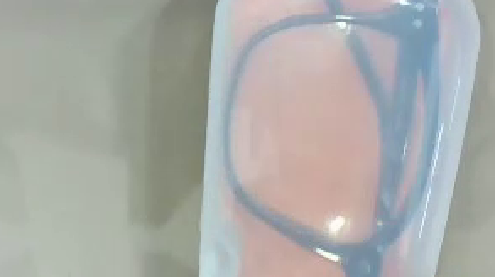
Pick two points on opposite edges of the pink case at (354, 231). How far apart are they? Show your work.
True size ≈ 7.0 cm
Opposite edges: (199, 221), (444, 237)
Apparent size = √((444 − 199)² + (237 − 221)²) = 246 px
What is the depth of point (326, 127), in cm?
15.6
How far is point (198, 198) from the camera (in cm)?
17.0
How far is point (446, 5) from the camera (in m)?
0.151
